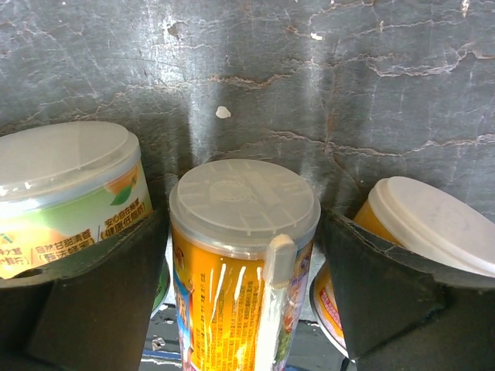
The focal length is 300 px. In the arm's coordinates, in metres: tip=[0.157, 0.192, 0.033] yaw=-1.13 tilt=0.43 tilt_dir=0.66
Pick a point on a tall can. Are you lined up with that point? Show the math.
Tall can: at (230, 205)
Going straight down, the gripper lands at: (243, 220)
Error right in the image ≈ -0.002 m
Error up in the image ≈ 0.021 m
Image right, in the arm's axes = (cos(yaw), sin(yaw)) = (cos(-1.13), sin(-1.13)) = (0.427, -0.904)
Image up, in the arm's axes = (-sin(yaw), cos(yaw)) = (0.904, 0.427)
Move = error right × image right + error up × image up = -0.002 × (0.427, -0.904) + 0.021 × (0.904, 0.427) = (0.018, 0.011) m
Target = tip + move = (0.157, 0.192) + (0.018, 0.011) = (0.175, 0.203) m
Length of the move = √(0.018² + 0.011²) = 0.021 m
Lined up (within 0.02 m)? 0.021 ≥ 0.02, so no
